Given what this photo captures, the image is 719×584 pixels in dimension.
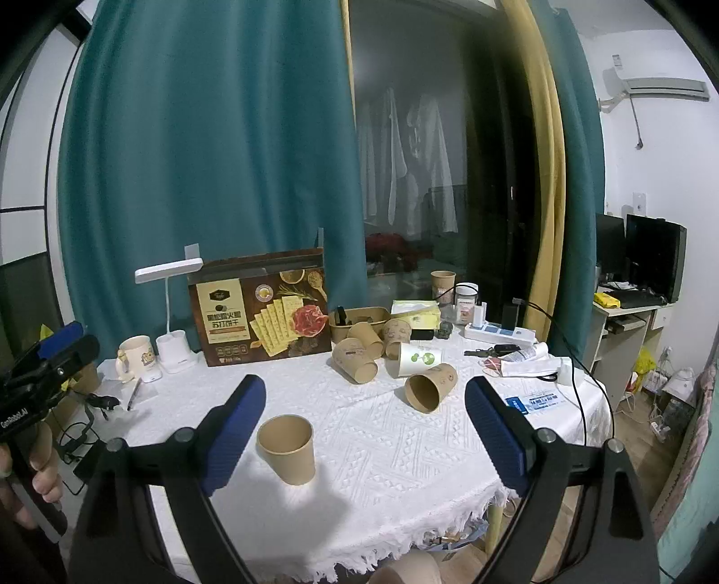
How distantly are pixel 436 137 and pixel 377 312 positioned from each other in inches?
38.89

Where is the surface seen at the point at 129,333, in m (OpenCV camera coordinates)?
(-0.691, 0.098, 0.592)

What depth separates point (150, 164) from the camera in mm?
491

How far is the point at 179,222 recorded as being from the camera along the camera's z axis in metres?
0.577

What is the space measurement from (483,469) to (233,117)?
889 millimetres

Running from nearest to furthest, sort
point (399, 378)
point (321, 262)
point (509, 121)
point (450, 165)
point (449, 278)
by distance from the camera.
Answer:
point (399, 378), point (321, 262), point (449, 278), point (509, 121), point (450, 165)

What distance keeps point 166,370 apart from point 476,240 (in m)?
1.370

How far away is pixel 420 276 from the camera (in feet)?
4.370

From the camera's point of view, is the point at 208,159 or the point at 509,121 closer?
the point at 208,159

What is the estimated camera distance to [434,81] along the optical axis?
105.9 centimetres

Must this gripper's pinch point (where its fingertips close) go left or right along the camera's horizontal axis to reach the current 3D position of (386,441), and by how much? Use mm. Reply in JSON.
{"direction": "right", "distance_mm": 35}

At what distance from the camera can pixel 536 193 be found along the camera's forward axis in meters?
0.899

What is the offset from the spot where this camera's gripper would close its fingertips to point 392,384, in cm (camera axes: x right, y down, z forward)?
(5.8, 13.1, 40.4)

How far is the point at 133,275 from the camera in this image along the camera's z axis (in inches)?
22.06

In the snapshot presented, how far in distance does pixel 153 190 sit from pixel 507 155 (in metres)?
1.301

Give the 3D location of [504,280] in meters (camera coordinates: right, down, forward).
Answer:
(0.638, -0.090, 1.133)

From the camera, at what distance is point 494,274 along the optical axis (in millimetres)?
1204

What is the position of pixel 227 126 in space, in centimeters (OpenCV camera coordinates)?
(-34.4, -44.1, 53.2)

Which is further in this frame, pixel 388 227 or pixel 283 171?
pixel 388 227

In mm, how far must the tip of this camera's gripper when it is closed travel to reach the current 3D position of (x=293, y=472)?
262

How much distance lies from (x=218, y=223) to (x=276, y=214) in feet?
0.519

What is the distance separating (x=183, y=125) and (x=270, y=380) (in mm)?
681

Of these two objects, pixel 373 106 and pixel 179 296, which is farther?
pixel 373 106

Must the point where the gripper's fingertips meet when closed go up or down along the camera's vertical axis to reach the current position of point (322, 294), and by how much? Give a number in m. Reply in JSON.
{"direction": "up", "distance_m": 0.051}

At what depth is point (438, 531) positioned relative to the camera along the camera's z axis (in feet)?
0.884

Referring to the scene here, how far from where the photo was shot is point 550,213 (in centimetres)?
83.1

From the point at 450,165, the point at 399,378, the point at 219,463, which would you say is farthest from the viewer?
the point at 450,165
